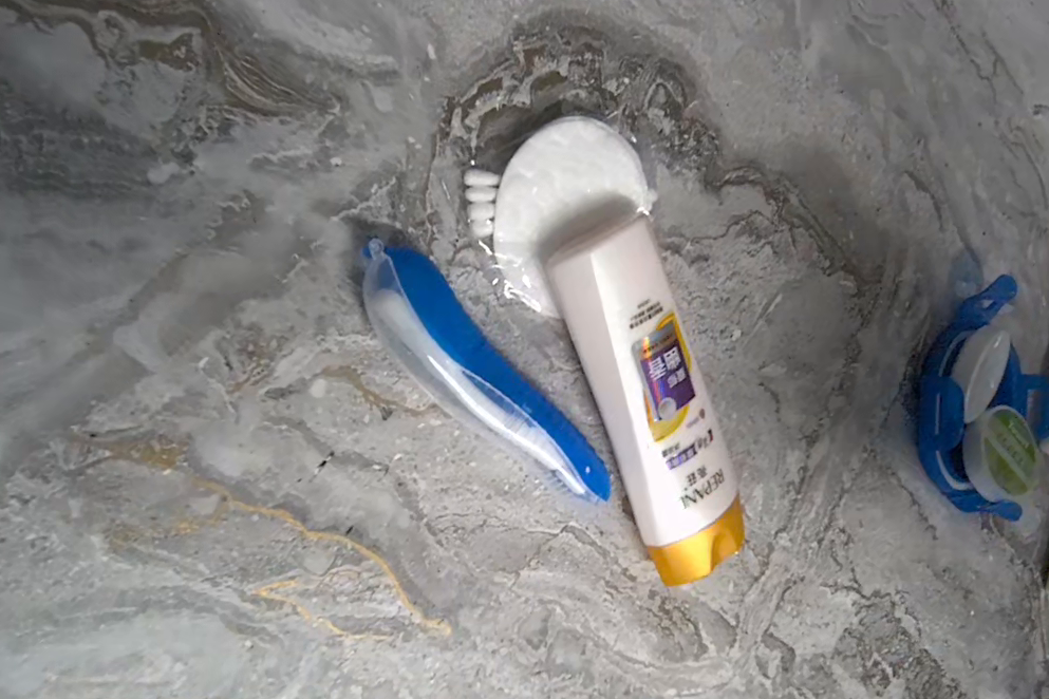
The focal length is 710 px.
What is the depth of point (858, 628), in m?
0.336
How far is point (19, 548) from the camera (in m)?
0.167
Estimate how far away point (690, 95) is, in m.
0.262
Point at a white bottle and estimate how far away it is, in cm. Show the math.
Location: (610, 288)
Opposite edges: (592, 232), (711, 571)
Apparent span = √((711 − 592)² + (571 − 232)²) = 359 px
Actual span ≈ 11.8 cm
Distance = focal length × actual span ÷ apparent span = 710 × 11.8 ÷ 359 = 23.3 cm
